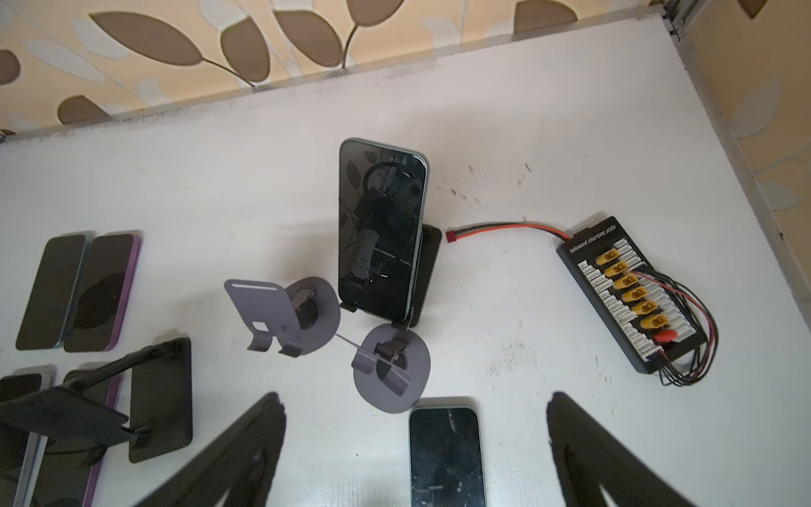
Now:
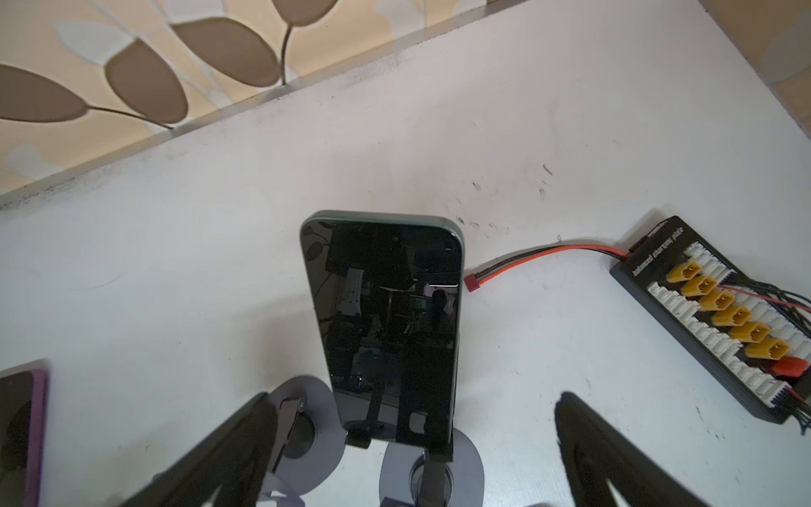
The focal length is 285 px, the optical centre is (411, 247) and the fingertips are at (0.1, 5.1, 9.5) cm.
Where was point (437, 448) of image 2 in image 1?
[399, 320]
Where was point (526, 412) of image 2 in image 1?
[470, 334]
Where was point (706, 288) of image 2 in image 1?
[619, 270]
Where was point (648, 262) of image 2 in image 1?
[583, 245]
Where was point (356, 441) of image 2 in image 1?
[347, 306]
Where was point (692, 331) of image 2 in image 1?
[604, 301]
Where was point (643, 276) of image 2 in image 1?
[577, 255]
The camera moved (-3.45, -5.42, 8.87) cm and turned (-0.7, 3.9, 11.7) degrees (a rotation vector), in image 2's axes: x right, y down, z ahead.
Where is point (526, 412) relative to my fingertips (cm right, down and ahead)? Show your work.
Match in image 1: (470, 334)
Lens distortion: small
Corrected for the turn = (470, 334) rotated by (0.7, -3.9, -11.7) degrees = (466, 318)
Parallax in y = 318 − 412 = -94 px
Pixels from centre = 318 − 247 = 71 px
Depth = (focal length × move down − pixels from centre × move ahead) ÷ parallax = (285 × (-5.42) − 71 × 8.87) ÷ (-94) = (-1544.7 − 629.77) ÷ (-94) = -2174.47 ÷ (-94) = 23.1 cm
Right of the camera ≈ 9.3 cm
Down from the camera ≈ 12.5 cm
Offset = (right, down, depth) − fingertips = (9.3, 12.5, 23.1) − (0.1, 5.1, 9.5) = (9.2, 7.4, 13.6) cm
Would the fingertips close on that exact spot? no
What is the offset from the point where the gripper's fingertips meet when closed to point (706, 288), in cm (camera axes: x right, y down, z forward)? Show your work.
Match in image 1: (619, 270)
Lens distortion: small
Corrected for the turn = (619, 270) rotated by (0.7, -3.9, -11.7) degrees = (591, 227)
Parallax in x = 591 − 706 = -115 px
Pixels from centre = 591 − 411 = 180 px
Depth = (focal length × move right − pixels from centre × move ahead) ÷ parallax = (285 × (-3.45) − 180 × 8.87) ÷ (-115) = (-983.25 − 1596.6) ÷ (-115) = -2579.85 ÷ (-115) = 22.4 cm
Right of the camera ≈ 23.3 cm
Down from the camera ≈ 3.1 cm
Offset = (right, down, depth) − fingertips = (23.3, 3.1, 22.4) − (0.1, 5.1, 9.5) = (23.2, -2.0, 12.9) cm
Would the fingertips close on that exact spot? no
